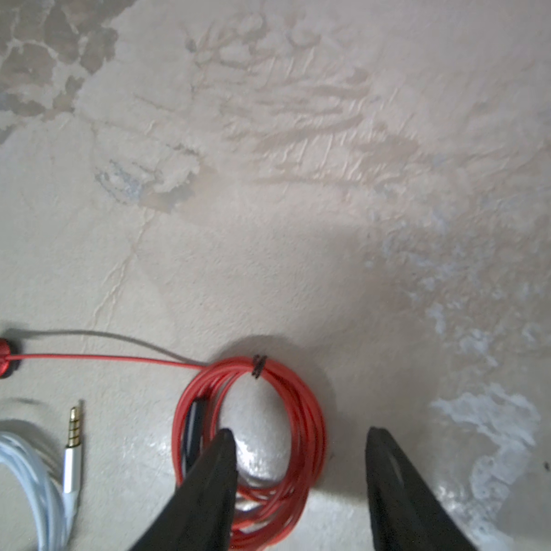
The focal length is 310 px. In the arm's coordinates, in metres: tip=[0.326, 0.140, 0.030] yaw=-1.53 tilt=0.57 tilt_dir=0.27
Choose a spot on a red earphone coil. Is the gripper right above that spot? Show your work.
Red earphone coil: pixel (277, 375)
Going straight down, the gripper lands at: (309, 432)
Error right in the image: about -0.011 m
Error up in the image: about 0.018 m
Image right, in the arm's axes = (cos(yaw), sin(yaw)) = (cos(-1.53), sin(-1.53)) = (0.041, -0.999)
Image up, in the arm's axes = (-sin(yaw), cos(yaw)) = (0.999, 0.041)
Move = error right * image right + error up * image up = -0.011 * (0.041, -0.999) + 0.018 * (0.999, 0.041) = (0.018, 0.012) m
Target = tip + move = (0.326, 0.140) + (0.018, 0.012) = (0.344, 0.152) m
Distance to move = sqrt(0.018^2 + 0.012^2) = 0.022 m
Lined up (within 0.02 m)? 0.022 >= 0.02, so no
